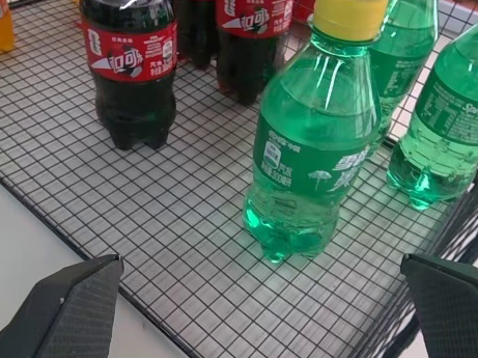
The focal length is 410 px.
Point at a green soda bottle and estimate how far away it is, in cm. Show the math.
Location: (318, 122)
Edge pixels: (260, 113), (375, 133)
Size in pixels = sqrt((375 - 260)^2 + (133 - 113)^2) = 117 px
Actual size ≈ 5.9 cm
Distance from the camera = focal length * actual size / size in pixels = 410 * 5.9 / 117 = 20.7 cm
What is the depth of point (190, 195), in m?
0.314
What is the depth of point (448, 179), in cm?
30.1
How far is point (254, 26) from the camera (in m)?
0.318
